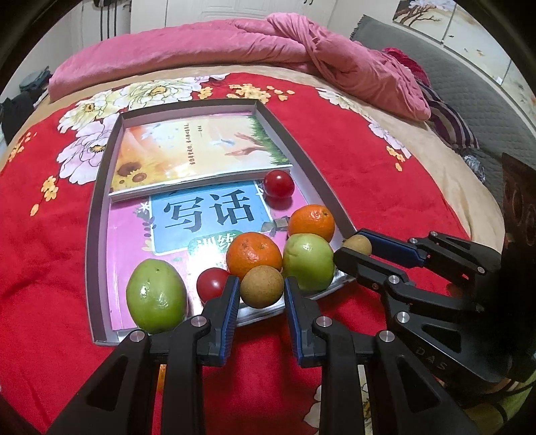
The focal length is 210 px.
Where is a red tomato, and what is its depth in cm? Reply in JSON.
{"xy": [211, 281], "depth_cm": 13.4}
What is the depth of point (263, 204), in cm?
21.0
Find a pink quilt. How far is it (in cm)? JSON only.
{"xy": [378, 82], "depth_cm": 45.7}
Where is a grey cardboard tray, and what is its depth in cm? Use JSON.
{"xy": [310, 180], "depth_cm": 22.6}
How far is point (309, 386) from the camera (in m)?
0.128
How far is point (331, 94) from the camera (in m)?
0.418
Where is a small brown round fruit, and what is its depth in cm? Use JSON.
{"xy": [261, 287], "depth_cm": 11.1}
